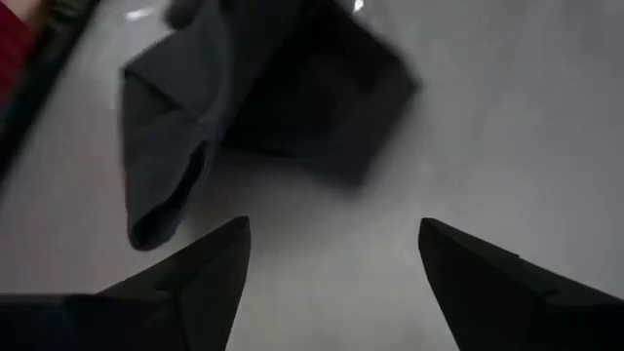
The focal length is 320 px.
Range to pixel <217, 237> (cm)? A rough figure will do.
9
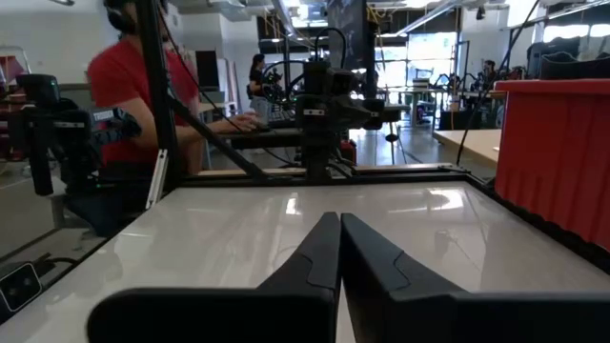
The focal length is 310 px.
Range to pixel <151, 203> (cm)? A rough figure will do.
68
